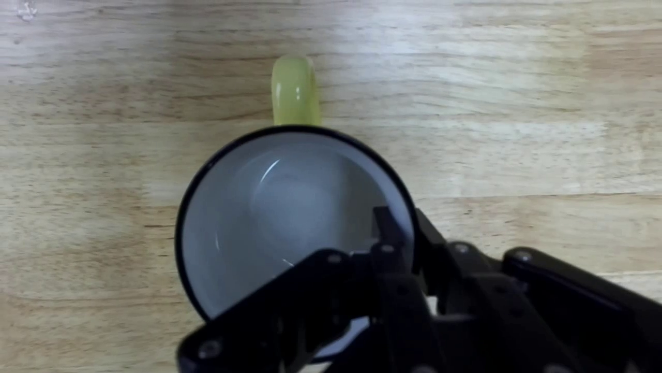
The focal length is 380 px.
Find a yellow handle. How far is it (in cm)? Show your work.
Location: (295, 100)
Edges: (272, 93), (316, 89)
Apparent size = sqrt((316 - 272)**2 + (93 - 89)**2) = 44 px
Actual size ~ 1.9 cm
Depth = focal length * actual size / apparent size = 380 * 1.9 / 44 = 16.4 cm
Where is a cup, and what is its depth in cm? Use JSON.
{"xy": [283, 193], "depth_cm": 19.2}
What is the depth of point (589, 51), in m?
0.226
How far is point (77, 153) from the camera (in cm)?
22.6
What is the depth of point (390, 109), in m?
0.228
